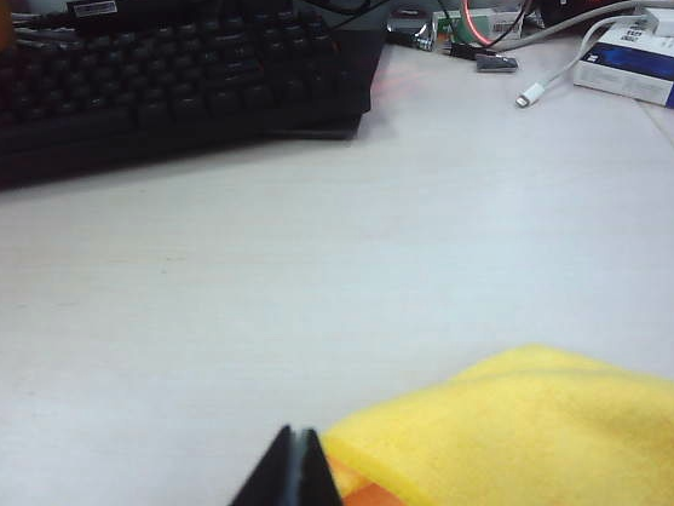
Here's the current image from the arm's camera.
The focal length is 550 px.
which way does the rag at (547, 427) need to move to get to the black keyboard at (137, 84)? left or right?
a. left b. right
a

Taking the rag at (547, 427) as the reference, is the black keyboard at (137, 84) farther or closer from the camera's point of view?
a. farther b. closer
a

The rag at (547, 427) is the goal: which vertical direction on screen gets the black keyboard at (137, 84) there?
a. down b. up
a

